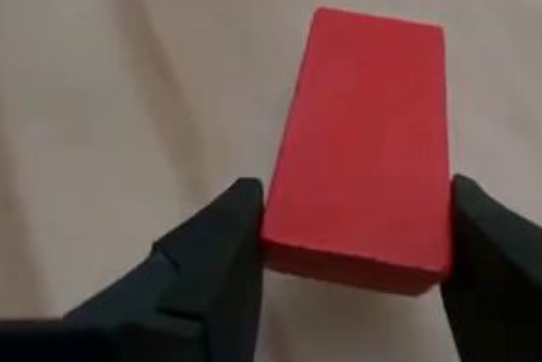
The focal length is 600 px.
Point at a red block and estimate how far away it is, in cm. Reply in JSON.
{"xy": [358, 204], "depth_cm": 9.7}
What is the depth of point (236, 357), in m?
0.074
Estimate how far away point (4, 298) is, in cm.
13.7
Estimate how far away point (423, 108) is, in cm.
11.3
